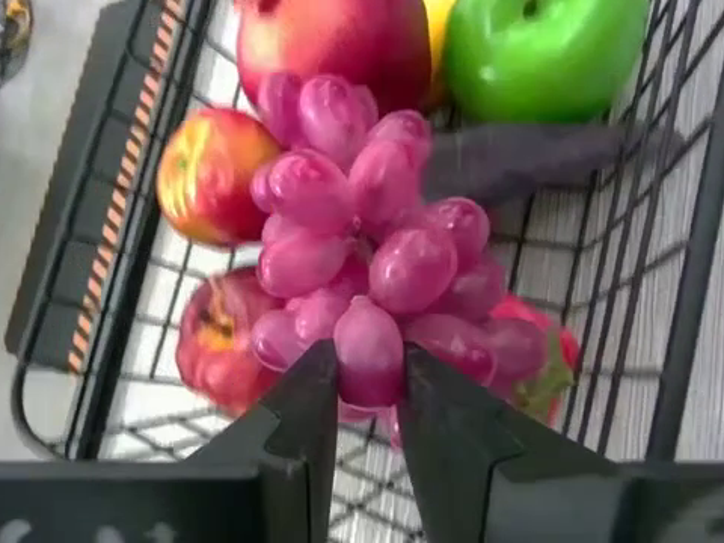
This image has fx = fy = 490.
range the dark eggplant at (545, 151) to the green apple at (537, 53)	4 cm
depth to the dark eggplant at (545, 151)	19 cm
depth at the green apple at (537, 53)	18 cm
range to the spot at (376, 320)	9 cm
